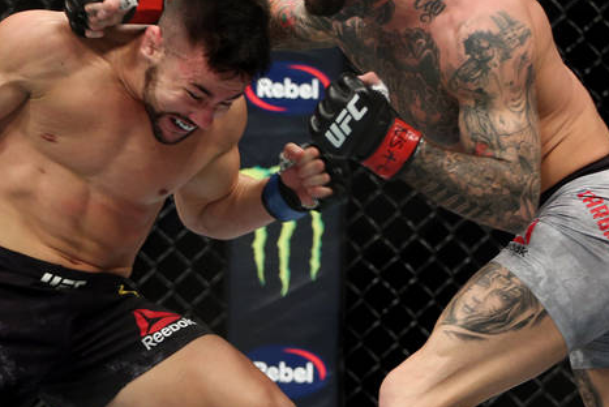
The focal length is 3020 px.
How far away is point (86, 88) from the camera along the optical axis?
172 inches

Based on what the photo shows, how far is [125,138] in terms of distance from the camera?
4.39 metres

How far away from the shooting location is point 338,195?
4.37m

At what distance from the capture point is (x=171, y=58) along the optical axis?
417 centimetres

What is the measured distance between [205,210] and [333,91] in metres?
0.88

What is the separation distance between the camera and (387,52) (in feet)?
13.8

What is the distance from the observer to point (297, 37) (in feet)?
15.2

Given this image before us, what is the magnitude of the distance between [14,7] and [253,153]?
51.9 inches

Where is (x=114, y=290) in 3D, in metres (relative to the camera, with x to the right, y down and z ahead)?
(-0.28, 0.13, 4.50)

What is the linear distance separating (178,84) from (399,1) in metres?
0.33

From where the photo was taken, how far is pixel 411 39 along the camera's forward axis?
4.11 metres

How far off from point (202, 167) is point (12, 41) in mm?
389

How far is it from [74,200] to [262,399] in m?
0.42

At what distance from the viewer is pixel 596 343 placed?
4265 mm

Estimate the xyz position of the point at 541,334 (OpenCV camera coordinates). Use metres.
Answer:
(0.31, 0.17, 3.95)

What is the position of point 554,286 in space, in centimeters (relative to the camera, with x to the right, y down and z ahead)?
(33, 11, 397)

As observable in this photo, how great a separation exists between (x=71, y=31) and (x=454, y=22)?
2.13 ft

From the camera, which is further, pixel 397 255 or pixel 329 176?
pixel 397 255

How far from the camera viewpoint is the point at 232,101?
4250mm

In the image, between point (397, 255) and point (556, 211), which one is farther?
point (397, 255)
